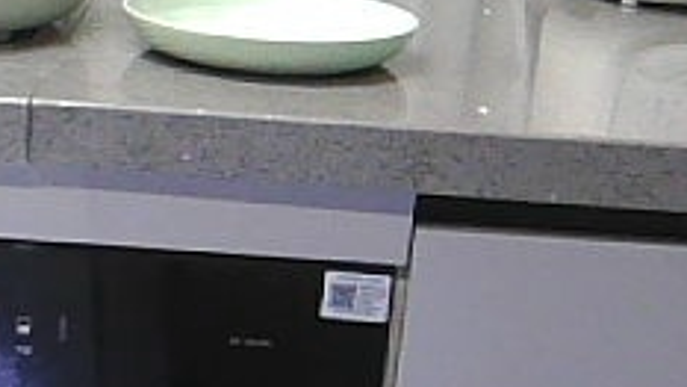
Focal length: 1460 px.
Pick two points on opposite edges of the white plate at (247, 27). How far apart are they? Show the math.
Actual size ≈ 17.2 cm
Opposite edges: (135, 19), (405, 40)
Size in pixels = √((405 - 135)² + (40 - 19)²) = 271 px
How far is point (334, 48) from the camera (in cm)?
89.5
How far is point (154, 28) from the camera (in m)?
0.927
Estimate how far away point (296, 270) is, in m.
0.869
